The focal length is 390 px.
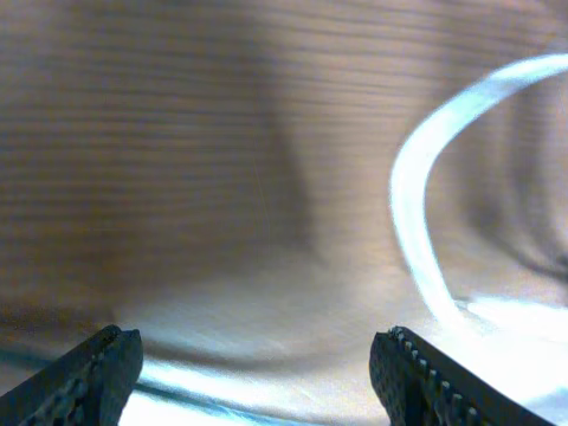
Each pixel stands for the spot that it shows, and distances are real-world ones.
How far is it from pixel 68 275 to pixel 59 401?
40 mm

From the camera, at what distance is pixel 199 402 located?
0.374ft

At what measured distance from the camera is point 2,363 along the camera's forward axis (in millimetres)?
90

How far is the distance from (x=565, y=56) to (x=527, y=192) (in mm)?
65

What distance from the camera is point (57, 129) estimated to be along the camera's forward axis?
0.093m

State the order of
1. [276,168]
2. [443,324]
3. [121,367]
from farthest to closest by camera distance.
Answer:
1. [443,324]
2. [276,168]
3. [121,367]

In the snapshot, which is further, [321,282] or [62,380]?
[321,282]

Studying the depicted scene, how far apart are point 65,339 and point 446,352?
14.0 cm

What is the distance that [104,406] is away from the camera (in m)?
0.082

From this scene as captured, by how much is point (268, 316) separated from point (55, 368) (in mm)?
66

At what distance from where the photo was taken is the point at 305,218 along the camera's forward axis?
0.127m

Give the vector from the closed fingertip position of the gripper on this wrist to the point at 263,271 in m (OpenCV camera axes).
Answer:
(0.001, -0.015, 0.026)

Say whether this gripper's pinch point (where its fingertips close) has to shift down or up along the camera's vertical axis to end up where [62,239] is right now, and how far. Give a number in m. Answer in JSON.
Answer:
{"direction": "up", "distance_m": 0.027}

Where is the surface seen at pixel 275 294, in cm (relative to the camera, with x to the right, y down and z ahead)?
(-0.3, 2.6, 12.4)

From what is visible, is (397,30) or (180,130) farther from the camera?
(397,30)

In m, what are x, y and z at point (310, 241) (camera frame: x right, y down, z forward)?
(0.008, 0.010, 0.128)

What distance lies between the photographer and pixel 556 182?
18.5 centimetres

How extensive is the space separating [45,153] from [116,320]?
0.157 ft

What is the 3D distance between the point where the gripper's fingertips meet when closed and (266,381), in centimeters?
3.6

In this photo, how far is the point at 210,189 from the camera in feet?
0.367

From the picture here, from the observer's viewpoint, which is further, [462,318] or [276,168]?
[462,318]

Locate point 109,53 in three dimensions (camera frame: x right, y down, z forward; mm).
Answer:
(-46, -42, 98)

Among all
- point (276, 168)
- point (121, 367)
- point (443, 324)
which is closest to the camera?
point (121, 367)

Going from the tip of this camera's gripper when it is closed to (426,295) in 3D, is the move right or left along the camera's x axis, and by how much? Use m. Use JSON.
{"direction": "right", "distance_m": 0.063}

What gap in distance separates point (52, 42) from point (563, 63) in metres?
0.207

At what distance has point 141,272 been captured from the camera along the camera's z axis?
10.5 cm

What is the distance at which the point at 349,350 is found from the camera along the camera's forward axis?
13.8cm
